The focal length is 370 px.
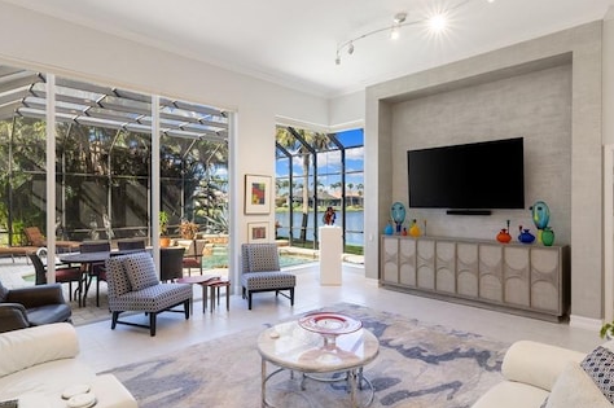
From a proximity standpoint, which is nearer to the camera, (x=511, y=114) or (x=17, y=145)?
(x=17, y=145)

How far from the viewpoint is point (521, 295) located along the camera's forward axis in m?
4.73

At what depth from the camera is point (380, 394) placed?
273cm

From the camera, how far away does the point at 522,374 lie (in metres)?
2.03

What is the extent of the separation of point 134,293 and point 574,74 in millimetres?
5609

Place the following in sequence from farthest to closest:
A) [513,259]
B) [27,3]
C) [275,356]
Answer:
[513,259] → [27,3] → [275,356]

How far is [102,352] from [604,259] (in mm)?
5406

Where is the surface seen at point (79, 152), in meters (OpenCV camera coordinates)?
(-2.81, -0.64, 4.61)

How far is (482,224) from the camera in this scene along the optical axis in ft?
18.2

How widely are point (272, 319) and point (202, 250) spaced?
5.99 feet

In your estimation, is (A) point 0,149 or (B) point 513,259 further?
(B) point 513,259

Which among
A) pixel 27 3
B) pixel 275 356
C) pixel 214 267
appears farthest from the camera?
pixel 214 267

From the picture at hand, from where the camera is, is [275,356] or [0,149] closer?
[275,356]

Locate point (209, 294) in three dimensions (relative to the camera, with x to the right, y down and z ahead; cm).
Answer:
(-146, 135, 554)

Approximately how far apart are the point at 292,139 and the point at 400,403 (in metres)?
6.23

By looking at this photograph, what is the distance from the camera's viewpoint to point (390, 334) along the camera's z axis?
3987 mm

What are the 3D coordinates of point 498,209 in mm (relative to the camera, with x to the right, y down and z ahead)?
(2674, 76, 5283)

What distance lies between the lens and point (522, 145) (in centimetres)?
500

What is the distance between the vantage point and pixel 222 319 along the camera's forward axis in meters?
4.57

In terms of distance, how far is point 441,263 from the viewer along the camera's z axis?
5480 mm

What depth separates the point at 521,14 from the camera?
4232 mm

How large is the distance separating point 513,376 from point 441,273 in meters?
3.50

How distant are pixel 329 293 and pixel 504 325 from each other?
2465mm
